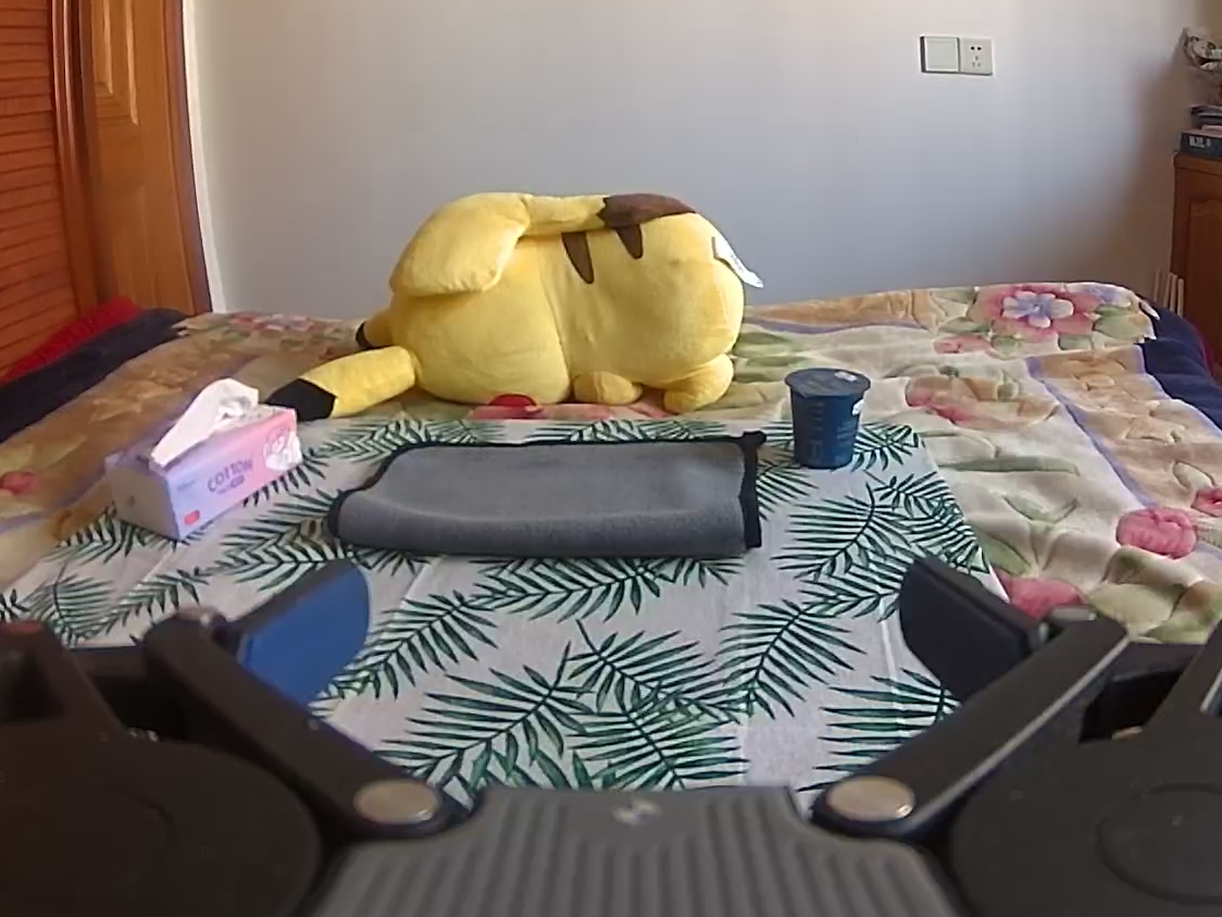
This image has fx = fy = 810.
The tissue box at pixel (172, 499) sits toward which compass direction, west or east, if this photo was taken with the camera level and looking north?
A: west
B: east
A: west
Moving the blue cup at pixel (824, 396) away from the photo's centre by pulling: which side is the puller on, left or right?
A: left
B: right
B: right
Trimming one side off the image so that the blue cup at pixel (824, 396) stays in, which side goes, the left or right?
A: right
B: left
B: left
